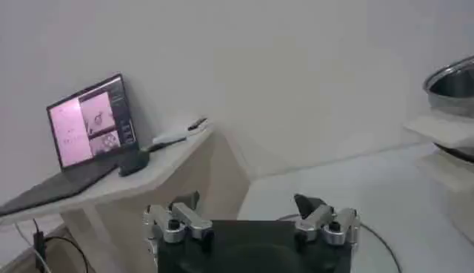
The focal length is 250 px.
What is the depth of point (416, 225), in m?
0.400
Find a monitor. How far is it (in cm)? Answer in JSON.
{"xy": [89, 116], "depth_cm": 83.3}
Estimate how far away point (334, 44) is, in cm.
60.4
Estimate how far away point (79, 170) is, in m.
0.765
